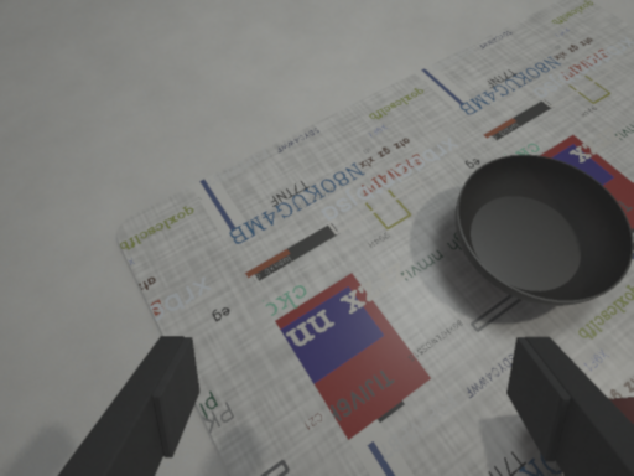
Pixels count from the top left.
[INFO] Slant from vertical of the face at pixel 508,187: 50°
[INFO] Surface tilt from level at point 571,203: 45°
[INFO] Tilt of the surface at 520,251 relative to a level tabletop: 0°
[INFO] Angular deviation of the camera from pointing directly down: 28°
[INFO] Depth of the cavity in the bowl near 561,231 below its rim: 1.0 inches
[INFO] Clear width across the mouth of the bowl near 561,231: 4.0 inches
